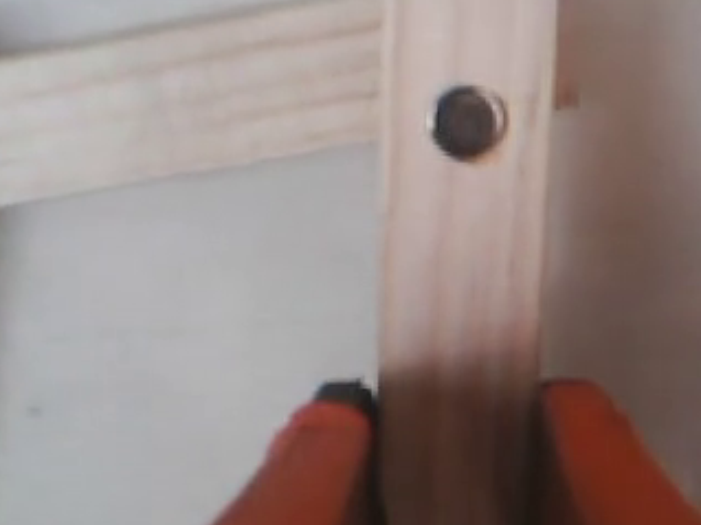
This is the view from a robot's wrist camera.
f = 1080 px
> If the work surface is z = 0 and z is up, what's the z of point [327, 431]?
roughly 40 mm
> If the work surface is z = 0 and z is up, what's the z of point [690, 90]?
roughly 0 mm
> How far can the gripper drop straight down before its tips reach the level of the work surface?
roughly 24 mm
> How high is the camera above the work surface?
roughly 132 mm
